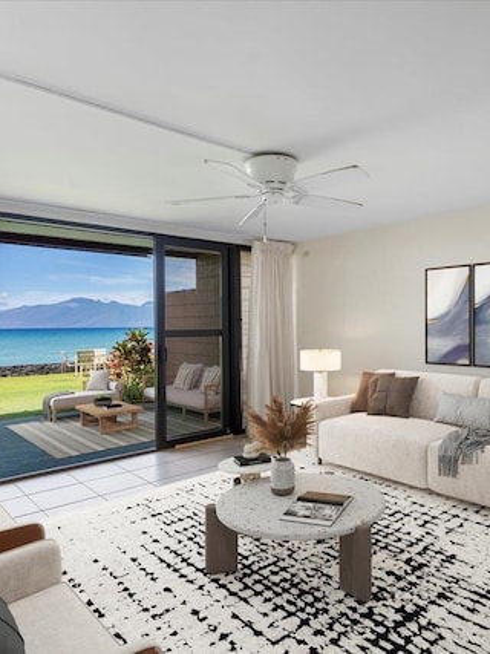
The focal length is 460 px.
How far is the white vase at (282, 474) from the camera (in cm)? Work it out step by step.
Endpoints: (282, 456), (282, 496)
True size ≈ 24.5 cm
Size in the image = 496 - 456 = 40 px
Distance = focal length × true size / size in the image = 460 × 24.5 / 40 = 281.8 cm
